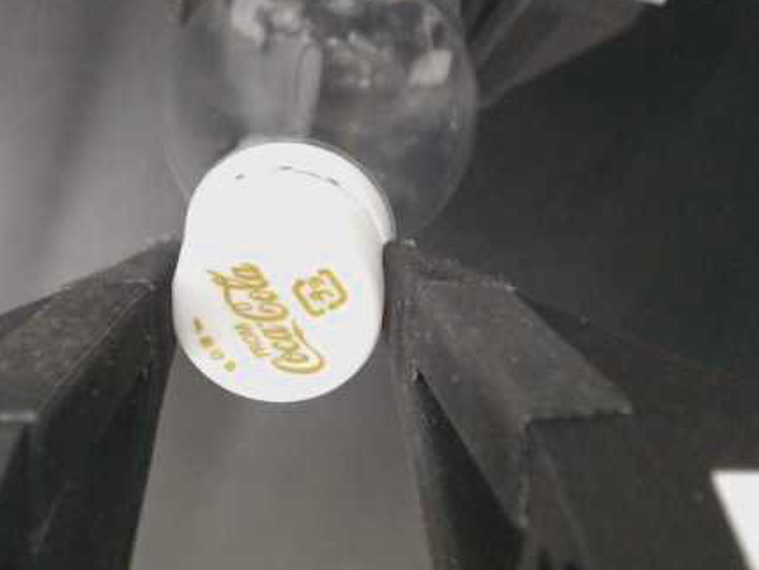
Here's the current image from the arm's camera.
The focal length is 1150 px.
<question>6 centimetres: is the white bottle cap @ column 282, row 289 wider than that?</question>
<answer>no</answer>
